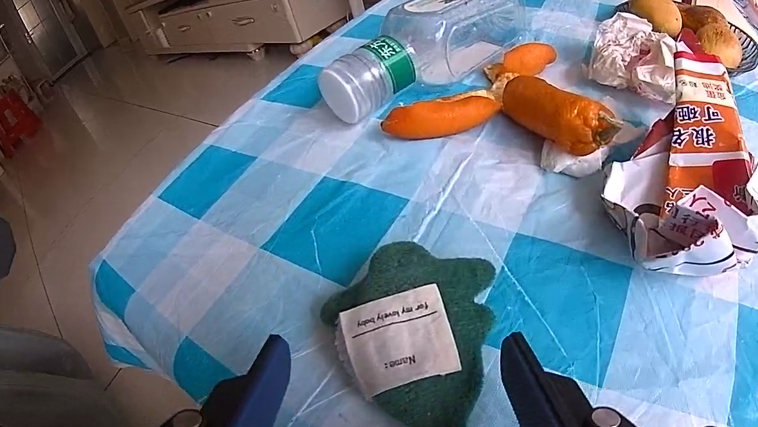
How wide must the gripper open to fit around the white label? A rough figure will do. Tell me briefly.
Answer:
Around 4 centimetres, I'd say.
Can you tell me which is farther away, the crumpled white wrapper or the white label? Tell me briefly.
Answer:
The crumpled white wrapper, by depth.
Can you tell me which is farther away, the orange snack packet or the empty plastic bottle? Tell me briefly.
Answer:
It would be the empty plastic bottle.
